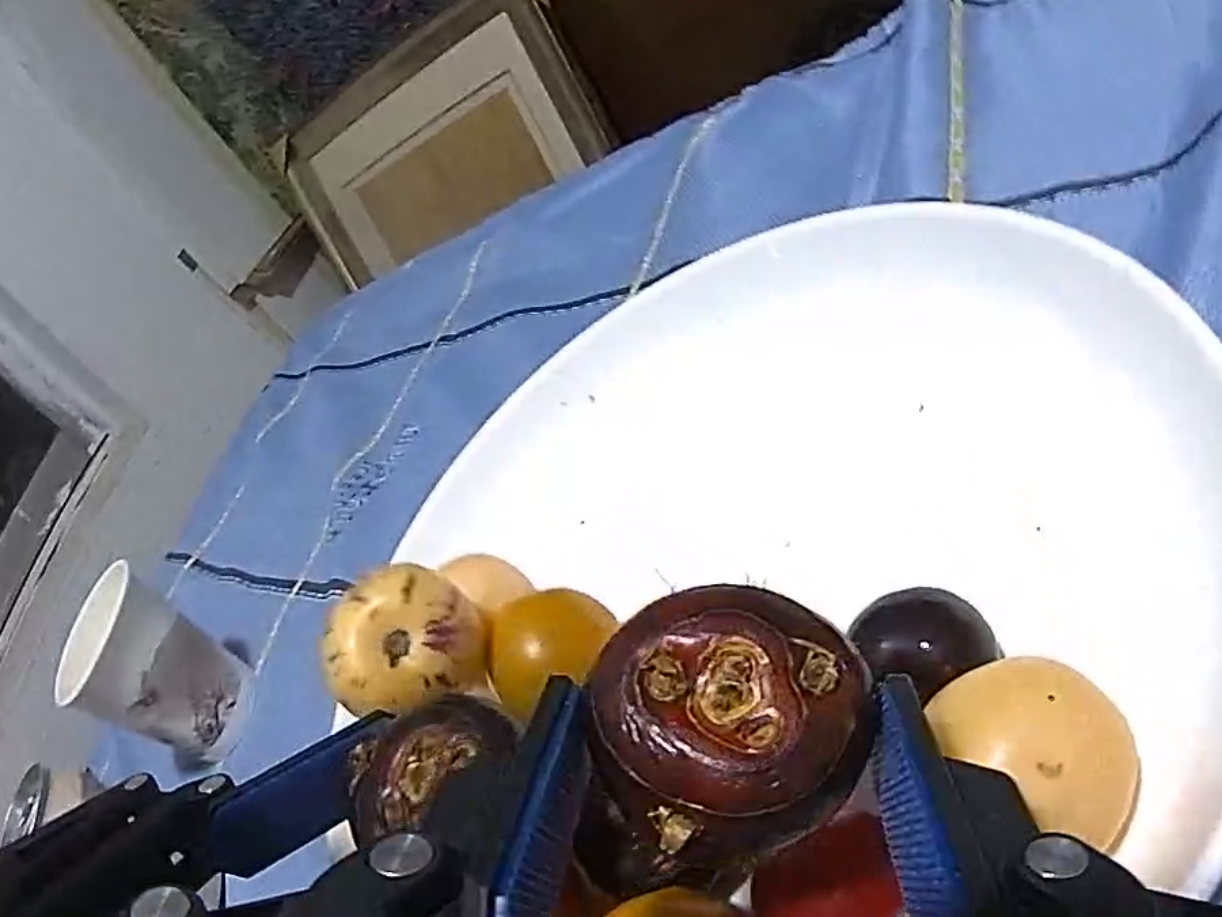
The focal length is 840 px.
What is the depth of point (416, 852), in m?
0.07
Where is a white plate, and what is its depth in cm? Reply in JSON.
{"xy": [842, 410], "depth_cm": 23.8}
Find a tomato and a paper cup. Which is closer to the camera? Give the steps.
Tomato: at (547, 637), depth ≈ 19.6 cm
Paper cup: at (140, 667), depth ≈ 28.3 cm
Compare the depths: 19.6 < 28.3
Closer to the camera: tomato
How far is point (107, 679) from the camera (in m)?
0.27
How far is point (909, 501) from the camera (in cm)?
20.9
